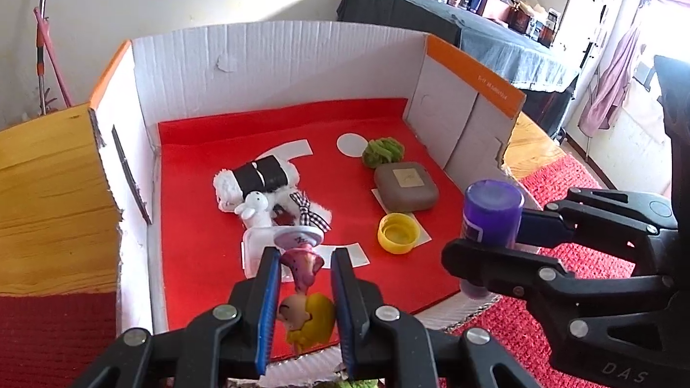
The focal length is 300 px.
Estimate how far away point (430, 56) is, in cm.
26.8
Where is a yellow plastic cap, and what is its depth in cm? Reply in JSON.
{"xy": [398, 233], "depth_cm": 21.4}
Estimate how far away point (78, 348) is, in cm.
12.6
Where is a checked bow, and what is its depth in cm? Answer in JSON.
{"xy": [312, 215], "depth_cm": 20.5}
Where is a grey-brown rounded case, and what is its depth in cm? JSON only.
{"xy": [406, 186], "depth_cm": 22.9}
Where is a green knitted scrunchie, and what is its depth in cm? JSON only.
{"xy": [383, 152], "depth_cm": 25.0}
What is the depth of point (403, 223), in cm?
21.6
